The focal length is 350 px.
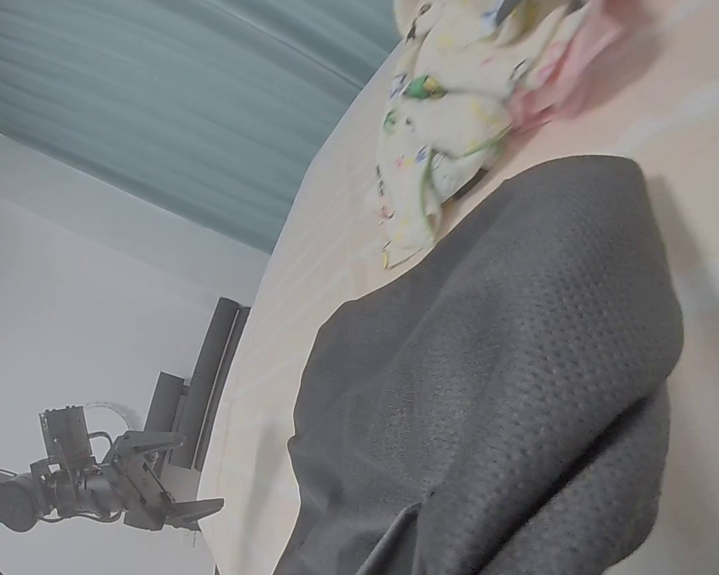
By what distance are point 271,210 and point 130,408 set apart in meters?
1.654

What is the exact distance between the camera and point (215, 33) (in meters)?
1.400

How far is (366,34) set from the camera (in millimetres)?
1321

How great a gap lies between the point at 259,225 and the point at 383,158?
248.4cm

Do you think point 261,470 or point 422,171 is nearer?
point 422,171

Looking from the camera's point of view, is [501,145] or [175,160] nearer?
[501,145]

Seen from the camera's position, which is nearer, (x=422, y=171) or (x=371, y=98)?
(x=422, y=171)

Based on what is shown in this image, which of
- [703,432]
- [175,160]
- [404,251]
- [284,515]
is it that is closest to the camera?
[703,432]

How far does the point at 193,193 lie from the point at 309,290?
2.278m

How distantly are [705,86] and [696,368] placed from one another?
0.383 feet

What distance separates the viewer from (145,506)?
310mm

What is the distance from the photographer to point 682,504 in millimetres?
55

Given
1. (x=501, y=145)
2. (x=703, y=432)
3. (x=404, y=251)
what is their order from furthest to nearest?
(x=404, y=251) > (x=501, y=145) > (x=703, y=432)

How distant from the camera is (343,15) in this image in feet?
4.154

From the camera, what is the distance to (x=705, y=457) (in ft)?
0.181

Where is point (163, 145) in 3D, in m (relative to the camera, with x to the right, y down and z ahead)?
(-1.227, -0.872, 2.040)

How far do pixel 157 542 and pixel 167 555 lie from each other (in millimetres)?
105

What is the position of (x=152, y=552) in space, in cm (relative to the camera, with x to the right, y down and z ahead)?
(-151.6, 171.6, 190.7)

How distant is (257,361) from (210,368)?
1.917 m

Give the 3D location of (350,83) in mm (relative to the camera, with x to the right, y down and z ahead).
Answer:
(-75, -931, 1526)

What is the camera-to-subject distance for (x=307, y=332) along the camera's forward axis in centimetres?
43.5

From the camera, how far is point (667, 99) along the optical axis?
0.339ft

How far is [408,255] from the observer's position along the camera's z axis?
25.5cm
